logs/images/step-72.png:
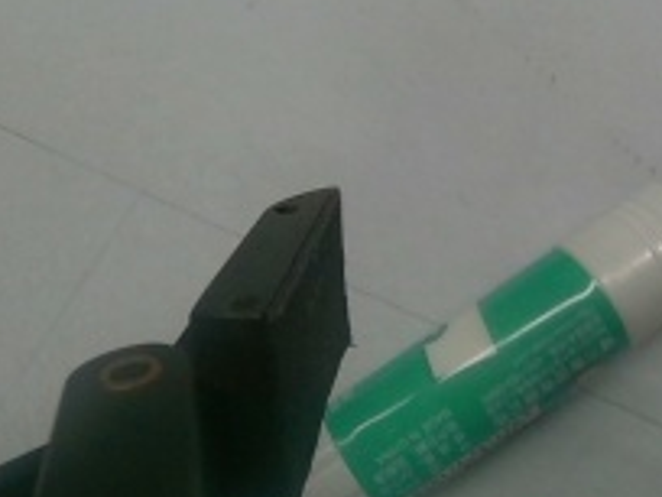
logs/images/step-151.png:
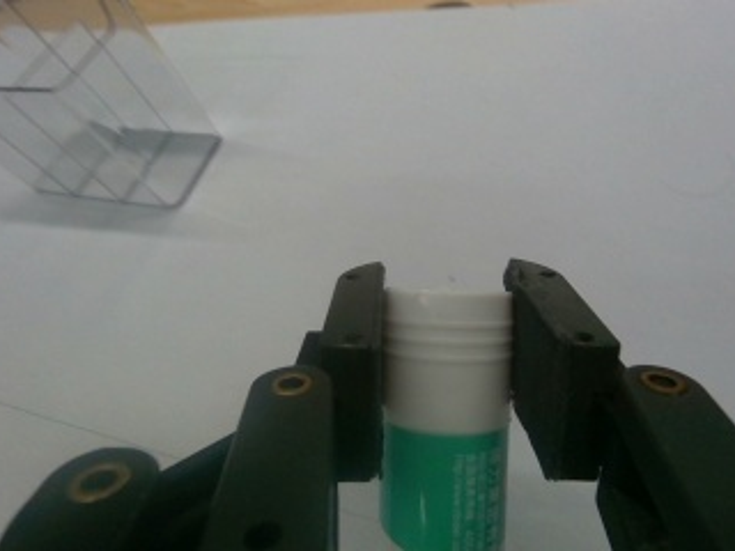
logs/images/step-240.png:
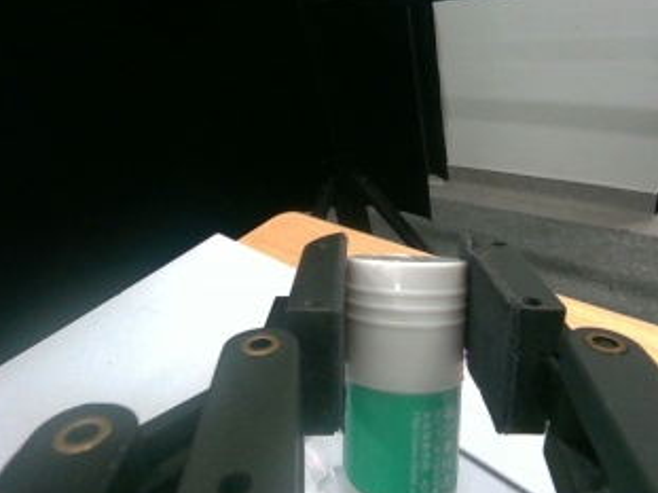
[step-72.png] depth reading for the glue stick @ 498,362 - 13.0 centimeters
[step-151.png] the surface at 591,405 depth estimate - 7.2 centimeters
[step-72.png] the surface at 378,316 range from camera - 16.5 centimeters
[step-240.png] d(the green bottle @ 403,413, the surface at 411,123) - 125.8 centimeters
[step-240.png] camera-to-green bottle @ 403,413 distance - 8.9 centimeters
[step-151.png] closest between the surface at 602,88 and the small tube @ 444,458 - The small tube @ 444,458
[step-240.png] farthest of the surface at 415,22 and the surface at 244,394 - The surface at 415,22
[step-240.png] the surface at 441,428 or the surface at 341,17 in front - The surface at 441,428
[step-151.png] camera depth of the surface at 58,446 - 23.3 centimeters
